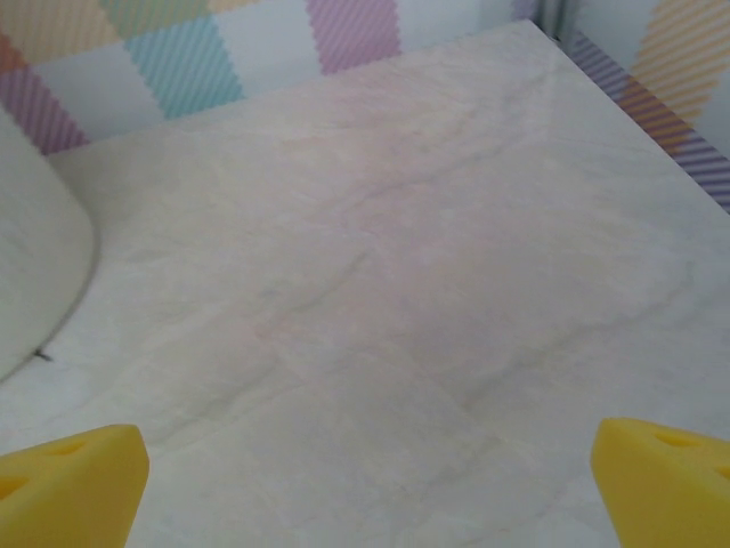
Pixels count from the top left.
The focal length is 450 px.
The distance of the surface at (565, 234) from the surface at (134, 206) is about 13.9 inches.
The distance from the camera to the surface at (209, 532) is 9.2 inches.
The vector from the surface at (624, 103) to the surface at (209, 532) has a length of 19.2 inches.
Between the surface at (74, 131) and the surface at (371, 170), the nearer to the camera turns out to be the surface at (371, 170).
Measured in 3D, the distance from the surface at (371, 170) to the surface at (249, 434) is 8.8 inches.
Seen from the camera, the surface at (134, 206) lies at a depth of 15.5 inches.
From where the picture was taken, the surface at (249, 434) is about 10.2 inches away.
